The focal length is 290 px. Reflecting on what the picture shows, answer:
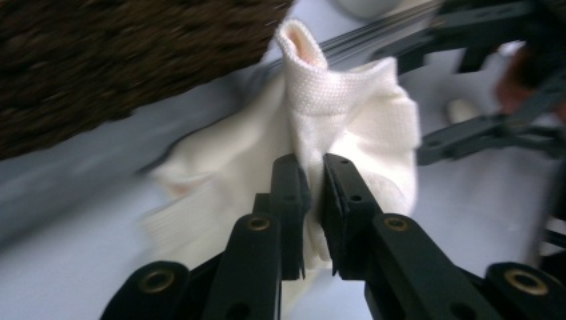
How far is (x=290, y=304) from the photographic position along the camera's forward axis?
12.1cm

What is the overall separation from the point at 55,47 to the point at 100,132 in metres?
0.04

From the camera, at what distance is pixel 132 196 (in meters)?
0.11

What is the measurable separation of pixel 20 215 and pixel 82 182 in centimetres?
2.0

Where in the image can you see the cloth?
[354, 108]

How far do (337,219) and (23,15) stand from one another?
88mm

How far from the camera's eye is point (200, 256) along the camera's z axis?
104mm

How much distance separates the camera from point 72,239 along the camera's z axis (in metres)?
0.10

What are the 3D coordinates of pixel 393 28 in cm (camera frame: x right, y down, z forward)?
(9.0, -10.8, 23.6)

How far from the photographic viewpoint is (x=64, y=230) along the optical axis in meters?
0.10

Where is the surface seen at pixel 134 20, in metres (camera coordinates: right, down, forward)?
(-0.045, -0.042, 0.086)

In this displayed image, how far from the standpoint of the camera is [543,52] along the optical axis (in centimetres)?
15.4

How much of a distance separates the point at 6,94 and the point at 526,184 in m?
0.32

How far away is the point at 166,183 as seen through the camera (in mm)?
119

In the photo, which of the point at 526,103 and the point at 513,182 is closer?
the point at 526,103

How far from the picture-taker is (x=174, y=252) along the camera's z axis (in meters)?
0.11

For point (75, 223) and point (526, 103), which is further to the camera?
point (526, 103)

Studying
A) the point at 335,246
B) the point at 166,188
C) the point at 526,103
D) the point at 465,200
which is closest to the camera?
the point at 335,246
